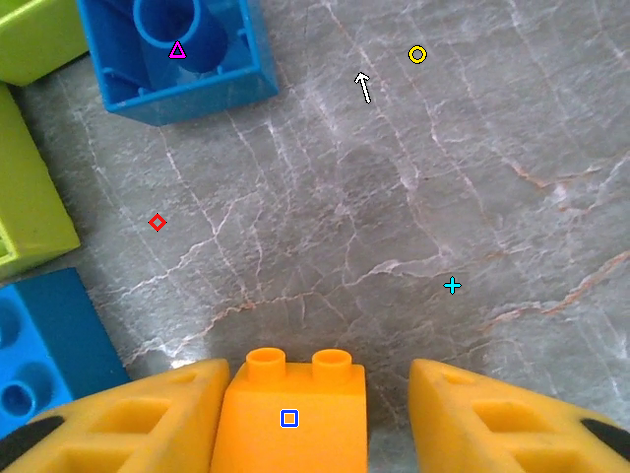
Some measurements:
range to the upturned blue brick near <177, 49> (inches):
2.9
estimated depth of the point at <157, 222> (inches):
3.9
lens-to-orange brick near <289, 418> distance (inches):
3.1
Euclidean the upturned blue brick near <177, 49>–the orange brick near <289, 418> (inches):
3.0
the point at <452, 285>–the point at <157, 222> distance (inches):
3.0
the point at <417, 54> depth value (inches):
3.5
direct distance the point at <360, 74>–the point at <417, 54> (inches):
0.5
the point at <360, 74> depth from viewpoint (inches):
3.6
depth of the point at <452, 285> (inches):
3.7
